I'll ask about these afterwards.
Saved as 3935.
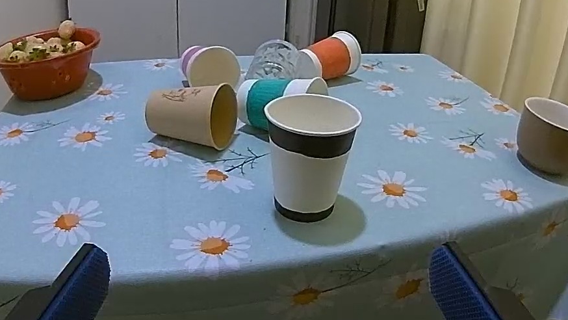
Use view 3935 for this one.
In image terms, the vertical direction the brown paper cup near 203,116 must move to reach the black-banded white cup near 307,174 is down.
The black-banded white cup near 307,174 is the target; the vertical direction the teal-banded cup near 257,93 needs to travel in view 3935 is down.
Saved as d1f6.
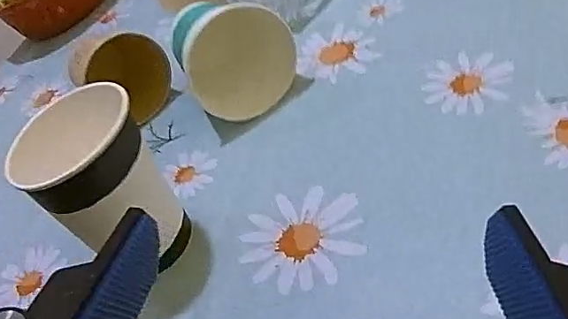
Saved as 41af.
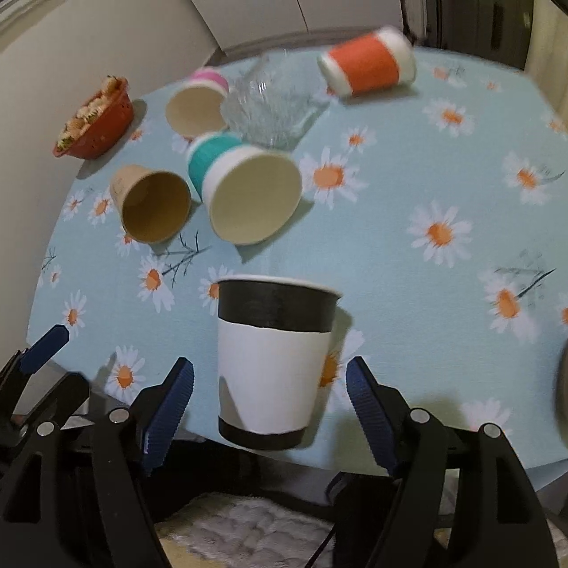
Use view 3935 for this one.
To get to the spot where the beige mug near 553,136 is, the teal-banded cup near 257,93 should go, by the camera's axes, 34 cm to the right, 5 cm down and 7 cm back.
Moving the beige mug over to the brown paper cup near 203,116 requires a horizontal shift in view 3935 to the left.
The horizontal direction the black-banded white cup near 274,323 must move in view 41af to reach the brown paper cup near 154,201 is left.
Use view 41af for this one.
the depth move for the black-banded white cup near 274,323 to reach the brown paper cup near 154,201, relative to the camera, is farther
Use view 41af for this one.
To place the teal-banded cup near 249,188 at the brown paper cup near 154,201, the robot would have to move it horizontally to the left in the image.
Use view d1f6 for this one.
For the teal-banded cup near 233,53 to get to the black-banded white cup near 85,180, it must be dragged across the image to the left.
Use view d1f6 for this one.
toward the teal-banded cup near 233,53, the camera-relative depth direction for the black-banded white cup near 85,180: farther
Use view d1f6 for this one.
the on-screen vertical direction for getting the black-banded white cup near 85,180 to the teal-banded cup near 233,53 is up
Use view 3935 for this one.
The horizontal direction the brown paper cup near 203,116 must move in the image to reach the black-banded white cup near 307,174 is right.
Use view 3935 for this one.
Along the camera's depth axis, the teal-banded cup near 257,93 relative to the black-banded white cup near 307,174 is farther.
